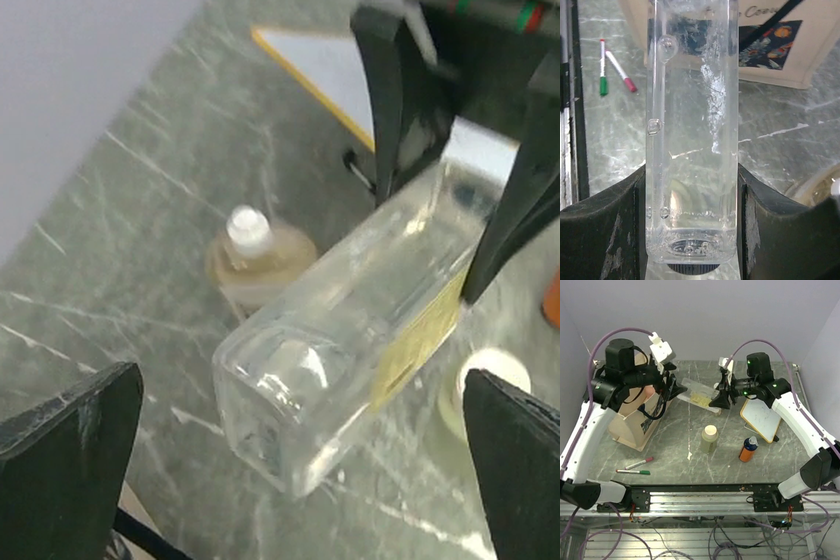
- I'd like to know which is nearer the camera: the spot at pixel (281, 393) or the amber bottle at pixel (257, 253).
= spot at pixel (281, 393)
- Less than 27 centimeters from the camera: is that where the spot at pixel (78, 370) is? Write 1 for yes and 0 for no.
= 0
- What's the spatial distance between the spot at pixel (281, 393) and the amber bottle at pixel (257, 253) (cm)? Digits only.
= 24.5
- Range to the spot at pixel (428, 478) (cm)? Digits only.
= 49.3
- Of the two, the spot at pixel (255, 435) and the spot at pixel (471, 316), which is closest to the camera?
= spot at pixel (255, 435)
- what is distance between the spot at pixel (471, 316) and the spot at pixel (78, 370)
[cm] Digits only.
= 40.4
